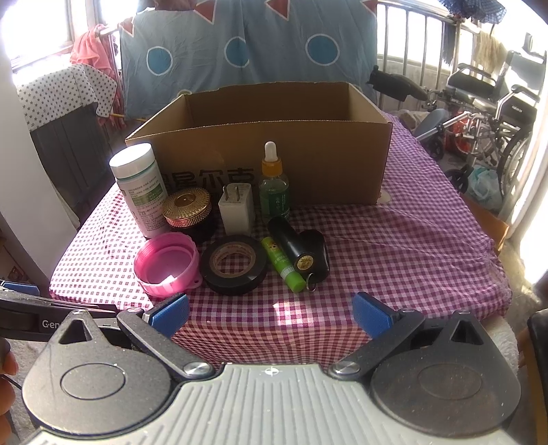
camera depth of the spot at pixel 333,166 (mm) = 263
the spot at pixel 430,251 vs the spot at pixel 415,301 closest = spot at pixel 415,301
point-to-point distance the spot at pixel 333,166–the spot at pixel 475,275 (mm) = 199
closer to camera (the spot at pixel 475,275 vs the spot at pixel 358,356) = spot at pixel 358,356
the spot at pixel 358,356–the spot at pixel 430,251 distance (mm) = 230
